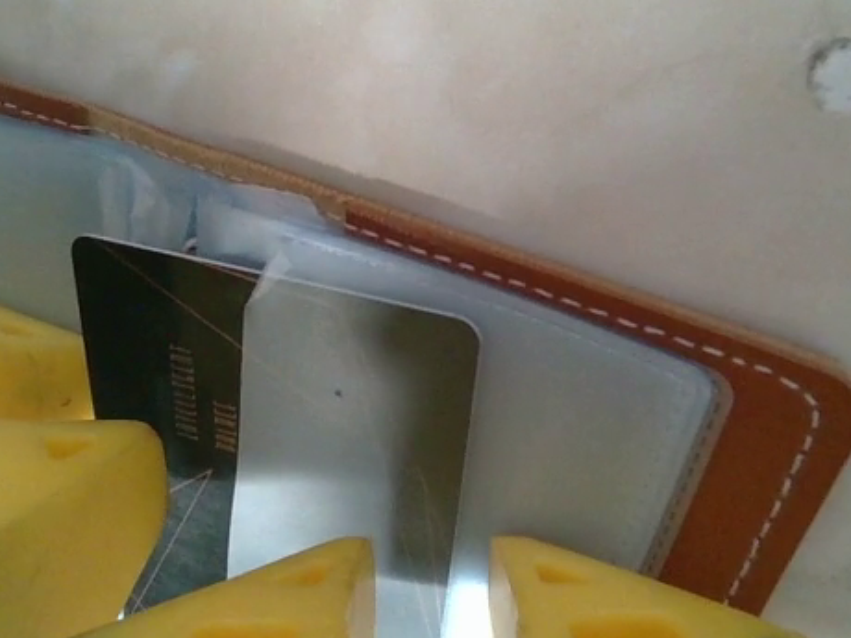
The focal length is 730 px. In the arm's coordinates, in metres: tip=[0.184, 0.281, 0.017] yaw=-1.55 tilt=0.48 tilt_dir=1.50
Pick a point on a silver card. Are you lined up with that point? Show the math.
Silver card: pixel (356, 418)
Going straight down, the gripper lands at: (447, 552)
Gap right in the image ~ -0.012 m
Gap up in the image ~ 0.018 m
Image right, in the arm's axes = (cos(yaw), sin(yaw)) = (cos(-1.55), sin(-1.55)) = (0.021, -1.000)
Image up, in the arm's axes = (-sin(yaw), cos(yaw)) = (1.000, 0.021)
Move = gap right * image right + gap up * image up = -0.012 * (0.021, -1.000) + 0.018 * (1.000, 0.021) = (0.018, 0.012) m
Goal = tip + move = (0.184, 0.281) + (0.018, 0.012) = (0.202, 0.293) m
Length of the move = sqrt(0.018**2 + 0.012**2) = 0.022 m
Lined up (within 0.02 m)? 0.022 >= 0.02, so no
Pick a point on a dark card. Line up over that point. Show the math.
Dark card: pixel (143, 335)
Going straight down, the gripper lands at: (447, 552)
Gap right in the image ~ -0.041 m
Gap up in the image ~ 0.027 m
Image right, in the arm's axes = (cos(yaw), sin(yaw)) = (cos(-1.55), sin(-1.55)) = (0.021, -1.000)
Image up, in the arm's axes = (-sin(yaw), cos(yaw)) = (1.000, 0.021)
Move = gap right * image right + gap up * image up = -0.041 * (0.021, -1.000) + 0.027 * (1.000, 0.021) = (0.026, 0.042) m
Goal = tip + move = (0.184, 0.281) + (0.026, 0.042) = (0.210, 0.323) m
Length of the move = sqrt(0.026**2 + 0.042**2) = 0.049 m
Lined up before moving (within 0.02 m)? 0.049 >= 0.02, so no
